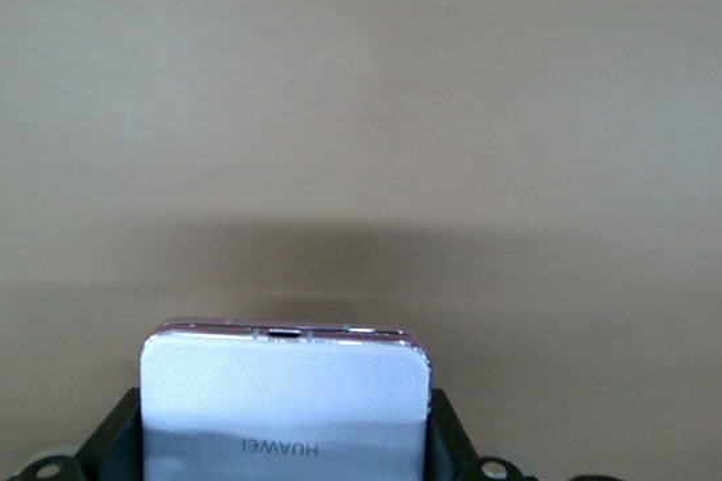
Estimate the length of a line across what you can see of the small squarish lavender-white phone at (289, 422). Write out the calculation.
Actual size ≈ 7.3 cm
Edge pixels: (142, 422), (425, 422)
Apparent size = 425 - 142 = 283 px
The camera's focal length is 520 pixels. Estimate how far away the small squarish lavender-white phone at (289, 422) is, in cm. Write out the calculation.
Depth = focal length × actual size / apparent size = 520 × 7.3 / 283 = 13.4 cm
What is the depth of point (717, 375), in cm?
24.7
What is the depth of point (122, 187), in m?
0.211
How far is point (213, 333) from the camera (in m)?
0.132
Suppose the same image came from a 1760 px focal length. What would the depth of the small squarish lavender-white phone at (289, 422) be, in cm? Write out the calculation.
Depth = focal length × actual size / apparent size = 1760 × 7.3 / 283 = 45.4 cm
